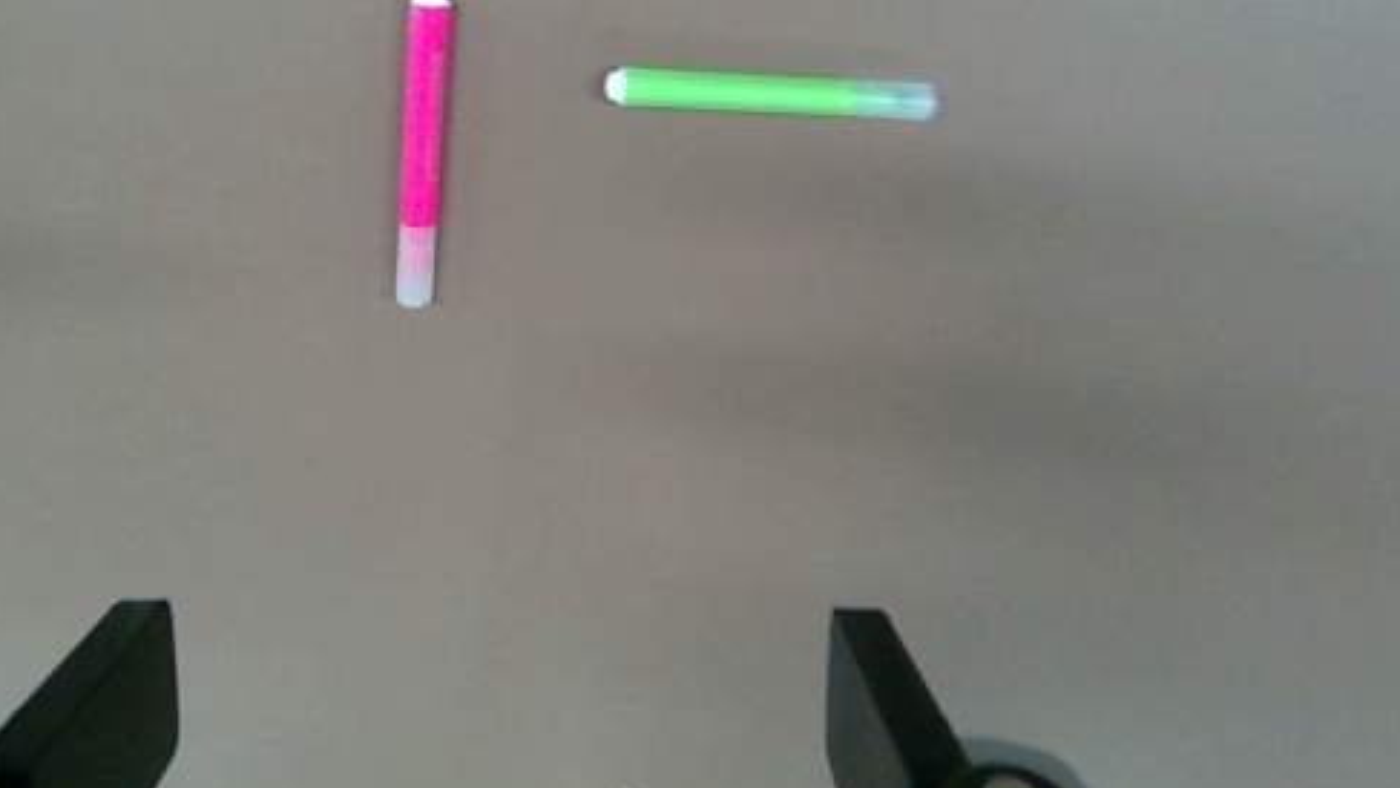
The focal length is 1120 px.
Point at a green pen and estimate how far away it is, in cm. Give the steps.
Location: (691, 90)
Endpoints: (604, 85), (935, 101)
Span in pixels = √((935 − 604)² + (101 − 85)²) = 331 px
Physical span ≈ 13.7 cm
Depth = focal length × physical span ÷ span in pixels = 1120 × 13.7 ÷ 331 = 46.4 cm
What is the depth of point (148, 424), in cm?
49.9
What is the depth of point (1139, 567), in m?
0.525
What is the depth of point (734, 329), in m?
0.488
